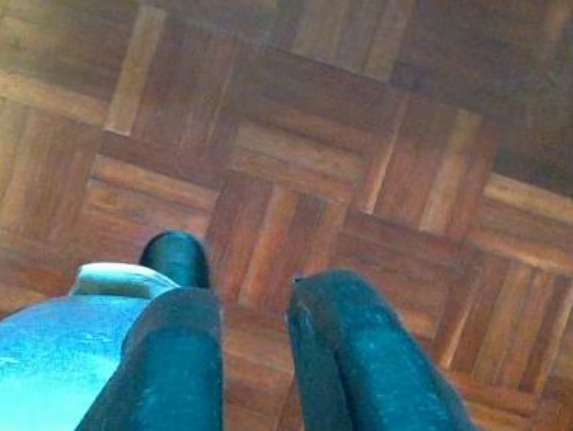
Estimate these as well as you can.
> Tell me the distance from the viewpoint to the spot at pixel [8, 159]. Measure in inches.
~23.7in
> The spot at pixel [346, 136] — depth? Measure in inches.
~25.3in
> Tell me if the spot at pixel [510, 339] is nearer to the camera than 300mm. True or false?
false
